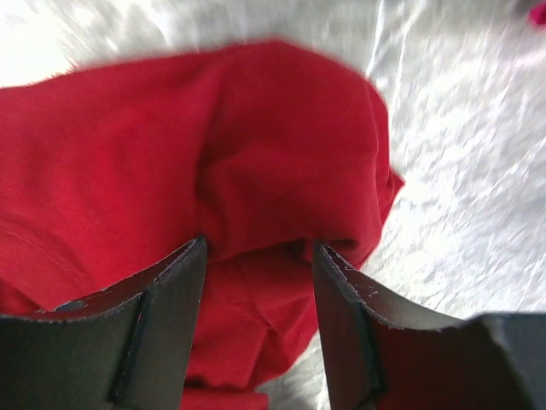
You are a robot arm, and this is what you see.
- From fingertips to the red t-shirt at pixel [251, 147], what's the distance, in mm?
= 45
